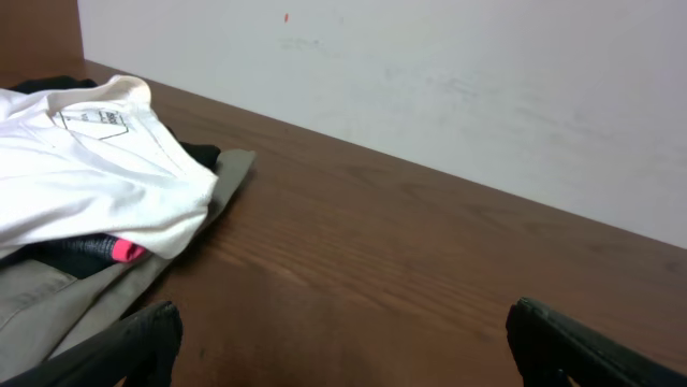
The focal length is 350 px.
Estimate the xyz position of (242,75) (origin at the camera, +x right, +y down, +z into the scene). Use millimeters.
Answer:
(-178, -202, 593)

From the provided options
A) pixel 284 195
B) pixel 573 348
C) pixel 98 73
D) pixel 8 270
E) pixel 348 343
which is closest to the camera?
pixel 573 348

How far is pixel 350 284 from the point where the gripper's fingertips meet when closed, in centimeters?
24.8

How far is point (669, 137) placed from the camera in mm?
535

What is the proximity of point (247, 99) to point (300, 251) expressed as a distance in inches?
14.28

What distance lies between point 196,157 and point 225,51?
0.315 m

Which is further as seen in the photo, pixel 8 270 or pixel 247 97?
pixel 247 97

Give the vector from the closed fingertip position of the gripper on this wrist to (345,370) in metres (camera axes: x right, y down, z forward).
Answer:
(0.000, 0.099, 0.166)

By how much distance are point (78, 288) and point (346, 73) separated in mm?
463

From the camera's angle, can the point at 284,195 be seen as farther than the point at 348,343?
Yes

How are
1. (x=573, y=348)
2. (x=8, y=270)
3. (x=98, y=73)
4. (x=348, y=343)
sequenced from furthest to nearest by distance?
(x=98, y=73)
(x=348, y=343)
(x=8, y=270)
(x=573, y=348)

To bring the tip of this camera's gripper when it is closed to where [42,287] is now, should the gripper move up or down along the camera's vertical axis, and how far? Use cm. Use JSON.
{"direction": "down", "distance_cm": 2.3}

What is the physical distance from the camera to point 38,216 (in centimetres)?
19.8

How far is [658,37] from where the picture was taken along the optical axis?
474mm

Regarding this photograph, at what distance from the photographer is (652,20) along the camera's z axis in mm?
467

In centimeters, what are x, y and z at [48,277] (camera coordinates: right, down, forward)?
(-18.5, 5.2, 21.4)

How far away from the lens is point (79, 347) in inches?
2.56

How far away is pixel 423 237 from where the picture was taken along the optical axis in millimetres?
438

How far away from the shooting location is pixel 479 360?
303 millimetres

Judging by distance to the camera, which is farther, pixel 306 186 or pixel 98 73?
pixel 98 73

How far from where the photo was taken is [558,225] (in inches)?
22.46

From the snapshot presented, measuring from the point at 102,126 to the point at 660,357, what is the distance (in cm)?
58.3

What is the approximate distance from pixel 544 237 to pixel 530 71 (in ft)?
0.820

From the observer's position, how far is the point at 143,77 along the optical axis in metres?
0.622

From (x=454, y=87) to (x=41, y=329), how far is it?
54.9 cm

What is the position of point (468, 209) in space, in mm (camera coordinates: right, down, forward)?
(186, 23, 532)

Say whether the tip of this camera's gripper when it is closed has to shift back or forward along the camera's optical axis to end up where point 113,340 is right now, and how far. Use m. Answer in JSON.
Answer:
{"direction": "back", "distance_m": 0.027}
